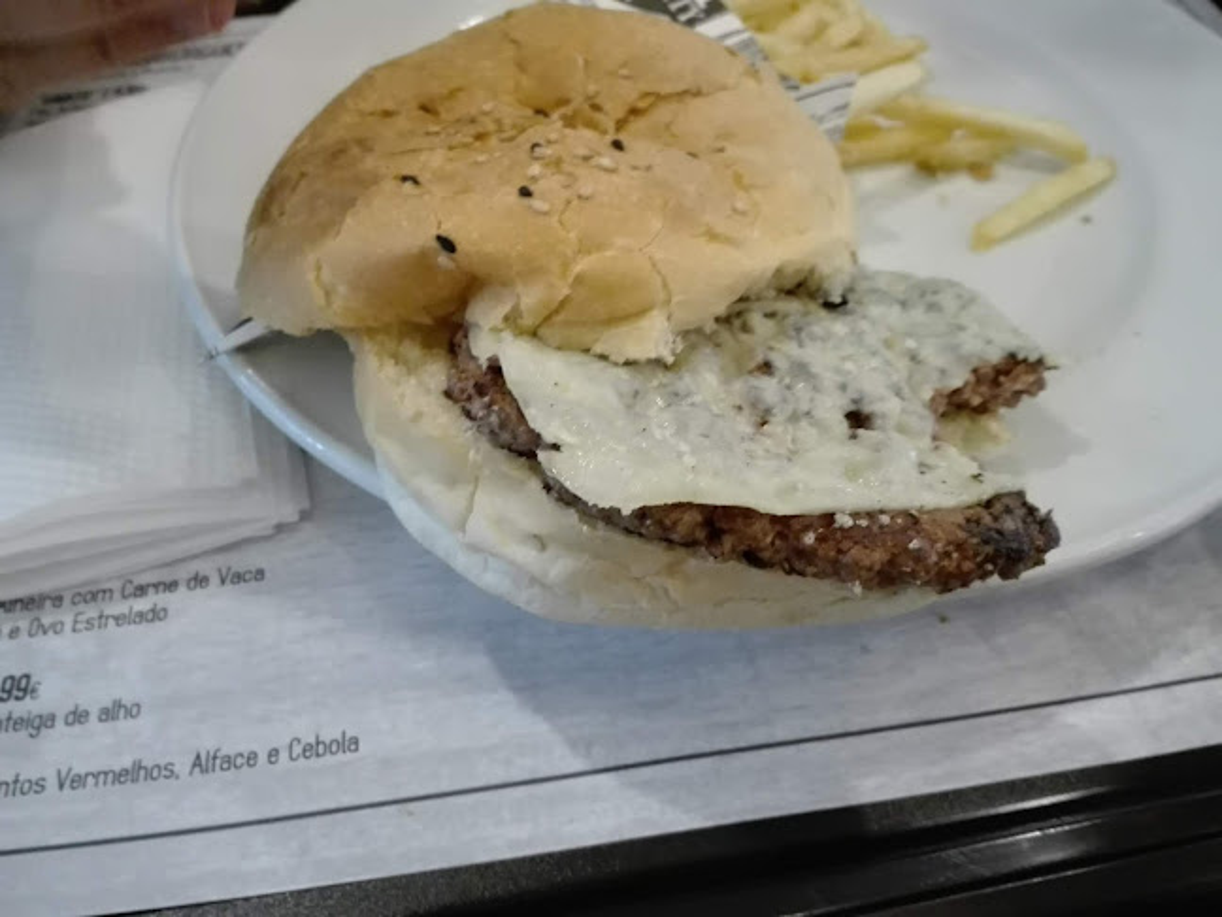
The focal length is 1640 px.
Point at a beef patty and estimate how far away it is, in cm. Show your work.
Position in the image: (813, 536)
Edge pixels: (445, 389), (1056, 542)
Size in the image = √((1056 − 445)² + (542 − 389)²) = 630 px
Physical size ≈ 9.7 cm
Depth = focal length × physical size / size in the image = 1640 × 9.7 / 630 = 25.3 cm
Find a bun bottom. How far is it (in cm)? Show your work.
Position in the image: (547, 533)
Edge pixels: (361, 419), (915, 606)
Size in the image = √((915 − 361)² + (606 − 419)²) = 585 px
Physical size ≈ 9.6 cm
Depth = focal length × physical size / size in the image = 1640 × 9.6 / 585 = 26.9 cm
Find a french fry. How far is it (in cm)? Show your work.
Position in the image: (990, 125)
Edge pixels: (887, 102), (1089, 148)
Size in the image = √((1089 − 887)² + (148 − 102)²) = 207 px
Physical size ≈ 4.7 cm
Depth = focal length × physical size / size in the image = 1640 × 4.7 / 207 = 37.2 cm
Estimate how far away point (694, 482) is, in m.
0.249
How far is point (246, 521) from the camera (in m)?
0.309
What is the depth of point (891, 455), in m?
0.265
